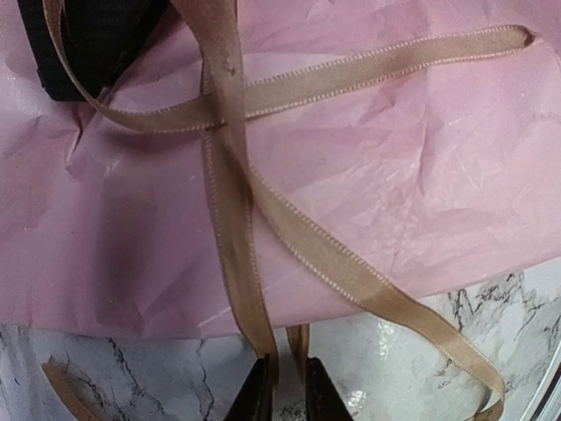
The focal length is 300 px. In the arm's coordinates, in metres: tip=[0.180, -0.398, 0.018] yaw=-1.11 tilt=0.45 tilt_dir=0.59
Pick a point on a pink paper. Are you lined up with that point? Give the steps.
Pink paper: at (429, 168)
Spot straight below the gripper: (290, 359)
Gap right in the image ≈ 0.038 m
Gap up in the image ≈ 0.064 m
Image right, in the arm's axes = (cos(yaw), sin(yaw)) = (cos(-1.11), sin(-1.11)) = (0.445, -0.896)
Image up, in the arm's axes = (-sin(yaw), cos(yaw)) = (0.896, 0.445)
Move = gap right * image right + gap up * image up = 0.038 * (0.445, -0.896) + 0.064 * (0.896, 0.445) = (0.074, -0.006) m
Goal = tip + move = (0.180, -0.398) + (0.074, -0.006) = (0.254, -0.404) m
Length of the move = sqrt(0.074^2 + (-0.006)^2) = 0.074 m
Lined up (within 0.02 m)? 0.074 >= 0.02, so no
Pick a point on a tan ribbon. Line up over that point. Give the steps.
Tan ribbon: at (328, 258)
Spot straight below the gripper: (290, 359)
Gap right in the image ≈ 0.012 m
Gap up in the image ≈ 0.042 m
Image right, in the arm's axes = (cos(yaw), sin(yaw)) = (cos(-1.11), sin(-1.11)) = (0.445, -0.896)
Image up, in the arm's axes = (-sin(yaw), cos(yaw)) = (0.896, 0.445)
Move = gap right * image right + gap up * image up = 0.012 * (0.445, -0.896) + 0.042 * (0.896, 0.445) = (0.043, 0.008) m
Goal = tip + move = (0.180, -0.398) + (0.043, 0.008) = (0.223, -0.390) m
Length of the move = sqrt(0.043^2 + 0.008^2) = 0.044 m
Lined up to begin with (within 0.02 m)? 0.044 >= 0.02, so no
